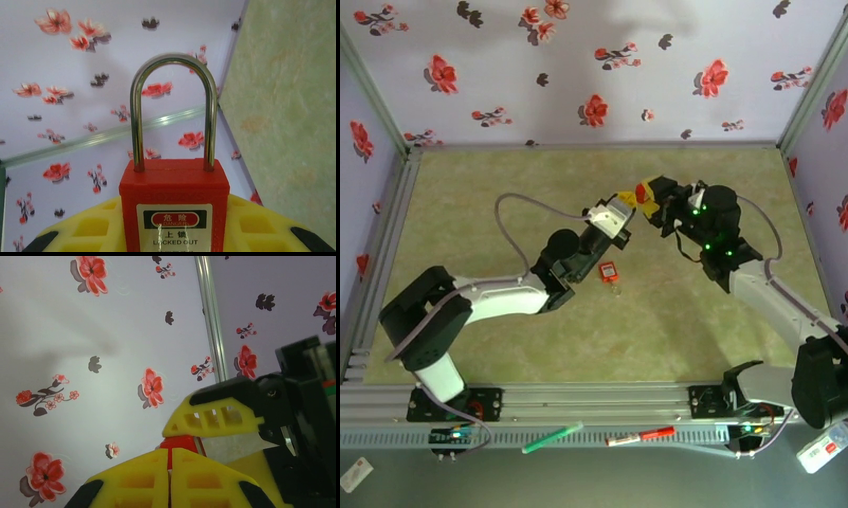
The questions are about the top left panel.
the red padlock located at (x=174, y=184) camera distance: 71 mm
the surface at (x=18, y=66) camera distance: 489 mm
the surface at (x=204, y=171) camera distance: 80 mm
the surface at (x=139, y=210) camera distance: 73 mm
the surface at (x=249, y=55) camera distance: 504 mm
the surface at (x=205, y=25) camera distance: 526 mm
